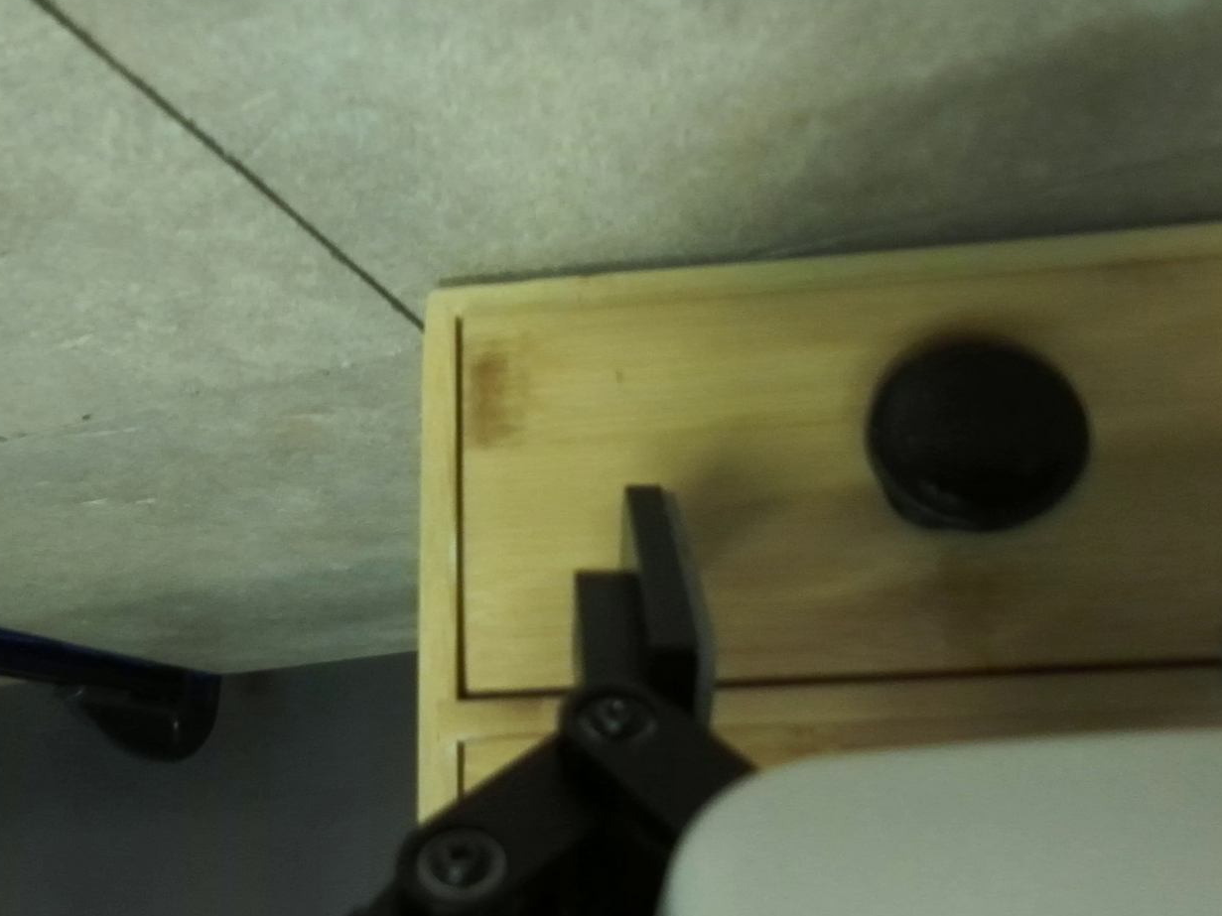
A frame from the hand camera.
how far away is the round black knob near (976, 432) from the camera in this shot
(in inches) 6.7 in.
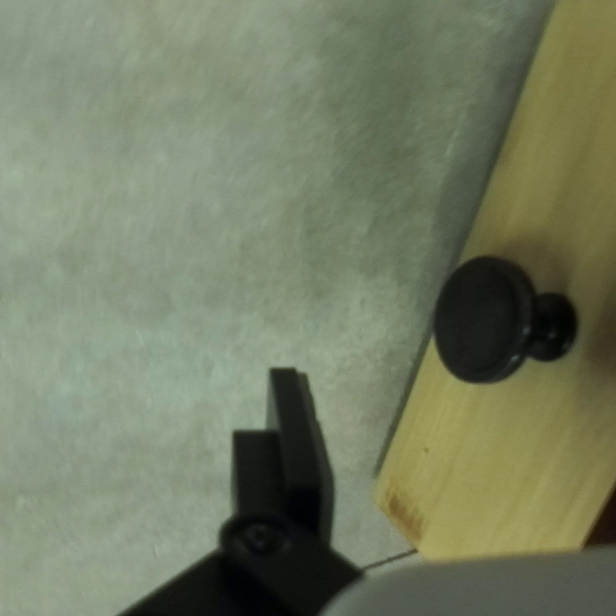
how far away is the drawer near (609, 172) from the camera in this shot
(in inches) 7.1 in.
